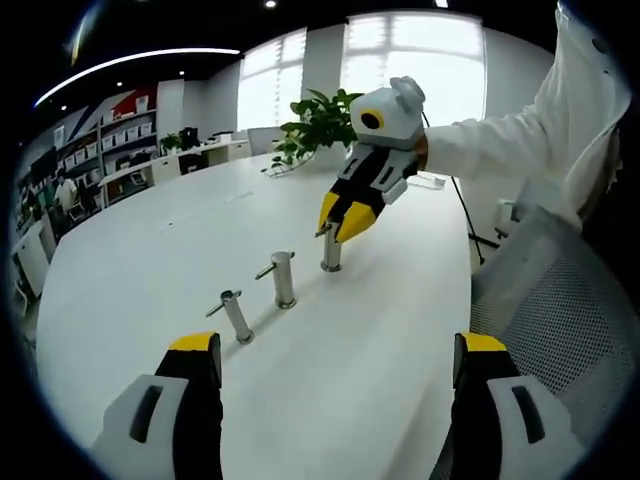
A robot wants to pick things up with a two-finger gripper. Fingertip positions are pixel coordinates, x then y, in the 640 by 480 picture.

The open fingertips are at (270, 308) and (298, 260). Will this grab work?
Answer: Yes

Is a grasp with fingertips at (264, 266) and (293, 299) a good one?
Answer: Yes

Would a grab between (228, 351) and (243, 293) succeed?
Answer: Yes

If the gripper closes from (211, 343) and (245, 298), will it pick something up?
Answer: Yes

